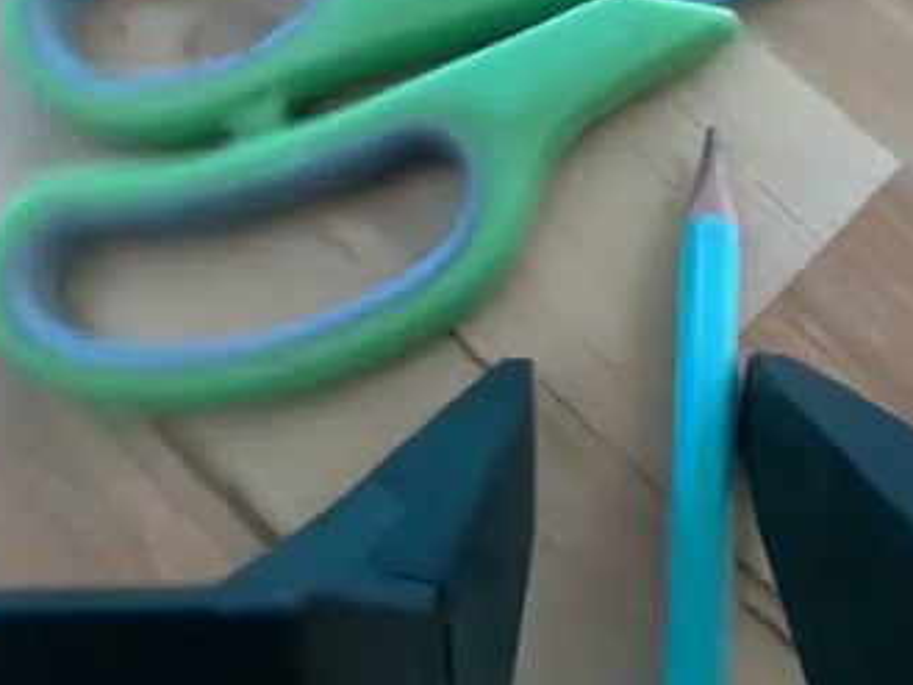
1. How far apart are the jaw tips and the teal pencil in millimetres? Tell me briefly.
I estimate 25 millimetres.
